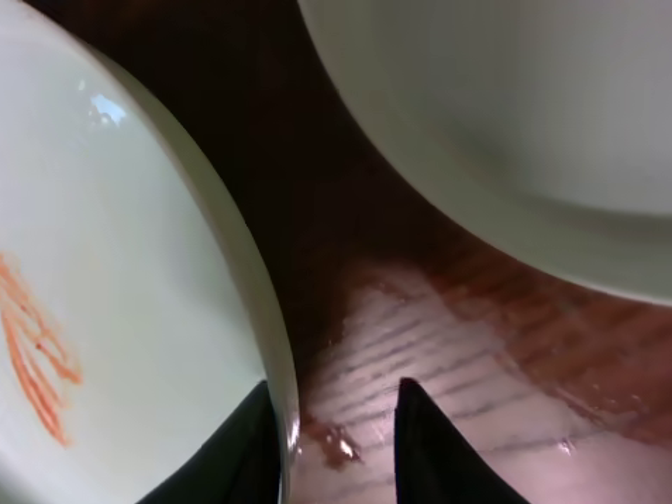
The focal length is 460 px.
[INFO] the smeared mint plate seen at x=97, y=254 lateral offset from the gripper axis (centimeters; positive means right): -6.6
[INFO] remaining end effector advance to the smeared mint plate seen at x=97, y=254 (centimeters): 4.3
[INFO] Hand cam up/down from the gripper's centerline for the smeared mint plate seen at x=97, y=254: up
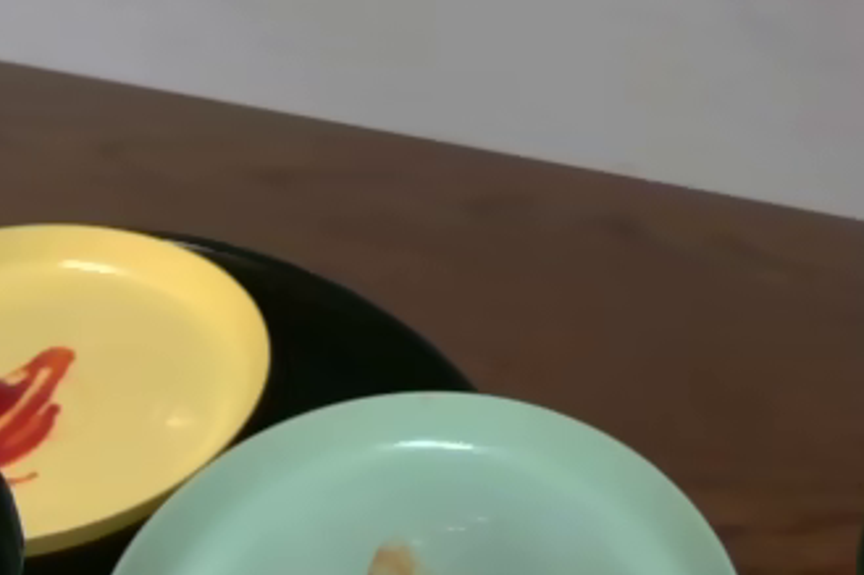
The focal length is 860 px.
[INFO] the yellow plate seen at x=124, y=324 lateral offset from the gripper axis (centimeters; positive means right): -13.3
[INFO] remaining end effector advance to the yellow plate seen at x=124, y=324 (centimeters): 24.6
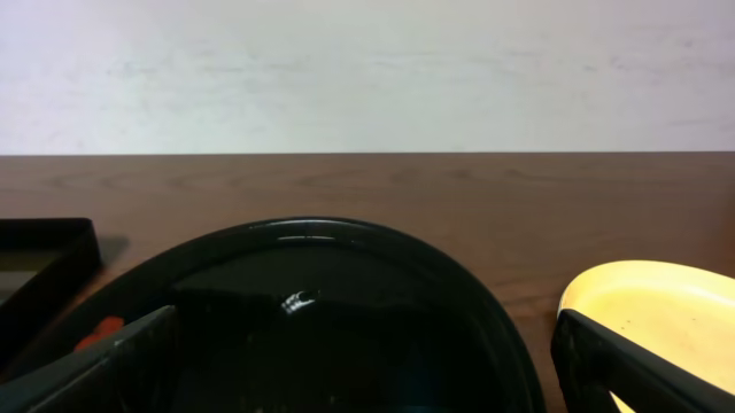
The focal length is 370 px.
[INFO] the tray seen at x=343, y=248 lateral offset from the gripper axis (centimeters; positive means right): -2.2
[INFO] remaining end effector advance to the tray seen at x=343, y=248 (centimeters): 25.8
